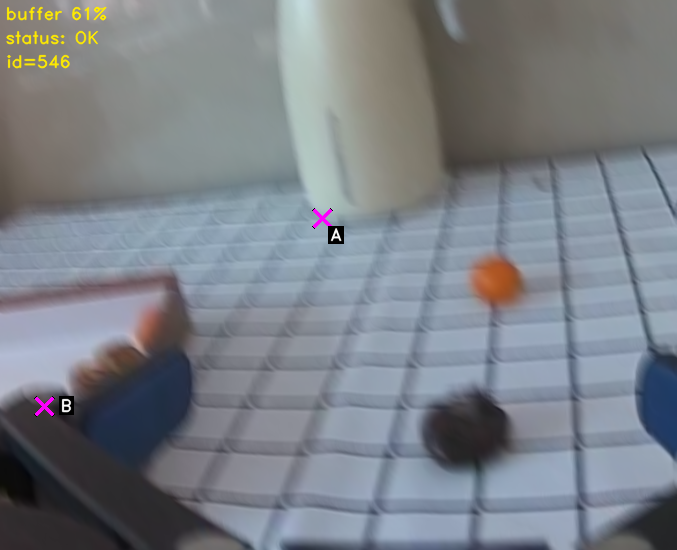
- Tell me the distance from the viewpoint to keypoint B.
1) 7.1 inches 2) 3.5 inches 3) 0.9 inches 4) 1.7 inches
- 2
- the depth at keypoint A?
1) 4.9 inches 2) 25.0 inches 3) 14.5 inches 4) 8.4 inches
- 2
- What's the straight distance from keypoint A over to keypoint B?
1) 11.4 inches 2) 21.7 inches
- 2
